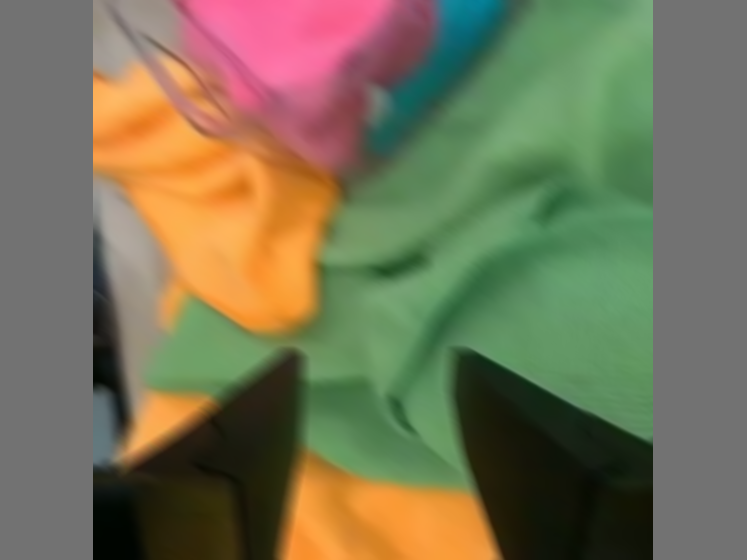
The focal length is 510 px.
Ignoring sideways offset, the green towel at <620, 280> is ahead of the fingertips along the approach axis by 8.6 centimeters.
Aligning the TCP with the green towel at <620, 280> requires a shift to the right.
